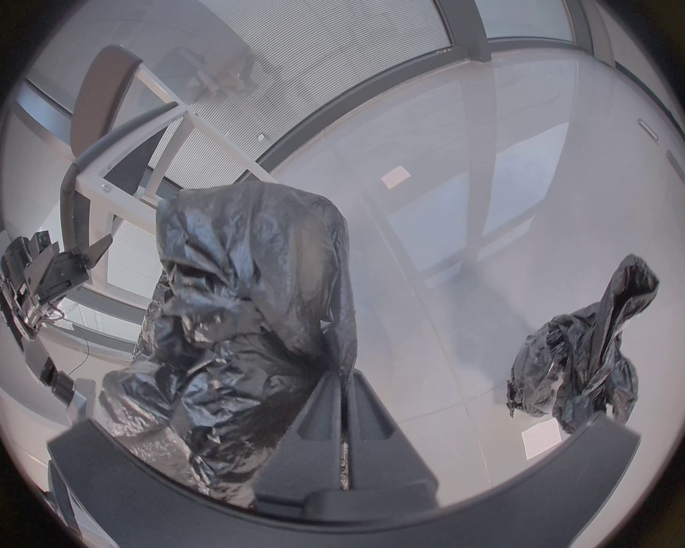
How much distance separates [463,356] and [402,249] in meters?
0.185

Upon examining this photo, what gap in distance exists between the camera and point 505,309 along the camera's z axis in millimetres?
186

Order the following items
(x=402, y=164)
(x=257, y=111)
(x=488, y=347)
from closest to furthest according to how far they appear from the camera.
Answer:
(x=488, y=347), (x=402, y=164), (x=257, y=111)

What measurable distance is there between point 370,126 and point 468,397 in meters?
0.687

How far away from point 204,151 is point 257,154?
235 mm

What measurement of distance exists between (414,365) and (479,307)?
11.7 cm

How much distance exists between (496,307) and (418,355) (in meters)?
0.123

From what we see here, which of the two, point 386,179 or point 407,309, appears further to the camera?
point 386,179

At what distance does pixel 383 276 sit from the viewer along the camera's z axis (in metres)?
0.298

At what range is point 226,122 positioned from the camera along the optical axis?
1.733 ft

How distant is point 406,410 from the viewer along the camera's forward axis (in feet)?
0.679

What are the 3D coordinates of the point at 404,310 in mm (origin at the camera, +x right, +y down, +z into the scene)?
(94, 53, 261)

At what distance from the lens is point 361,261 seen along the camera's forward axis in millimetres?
330

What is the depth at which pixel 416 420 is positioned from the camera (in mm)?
194

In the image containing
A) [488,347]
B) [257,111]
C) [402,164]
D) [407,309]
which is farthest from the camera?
[257,111]

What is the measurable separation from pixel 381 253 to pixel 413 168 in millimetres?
205

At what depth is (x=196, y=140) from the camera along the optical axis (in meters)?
0.530

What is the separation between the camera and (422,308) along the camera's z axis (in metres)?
0.249

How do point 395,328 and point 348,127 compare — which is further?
point 348,127

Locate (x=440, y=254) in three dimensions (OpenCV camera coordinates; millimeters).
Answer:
(151, -30, 260)

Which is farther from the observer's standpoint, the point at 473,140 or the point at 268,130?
the point at 268,130

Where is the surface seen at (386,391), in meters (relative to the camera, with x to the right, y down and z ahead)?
(0.065, 0.165, 0.231)

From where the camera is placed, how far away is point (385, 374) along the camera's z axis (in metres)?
0.241
